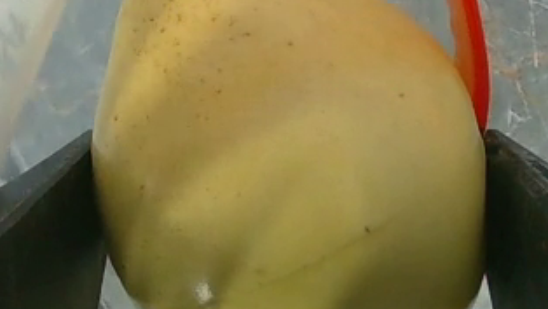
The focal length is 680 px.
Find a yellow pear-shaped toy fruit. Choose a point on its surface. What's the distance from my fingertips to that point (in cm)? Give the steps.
Where the fingertips would meet: at (295, 138), depth ≈ 14.9 cm
Yellow pear-shaped toy fruit: at (290, 159), depth ≈ 10.2 cm
Ahead = object depth − fingertip depth = 10.2 − 14.9 = -4.7 cm
Right of the fingertips ≈ 0.0 cm
Down from the fingertips ≈ -0.2 cm
Distance = √(ahead² + right² + down²) = √((-4.7)² + 0.0² + (-0.2)²) = 4.7 cm
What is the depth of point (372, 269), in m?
0.105
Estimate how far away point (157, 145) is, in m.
0.107
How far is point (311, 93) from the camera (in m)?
0.105
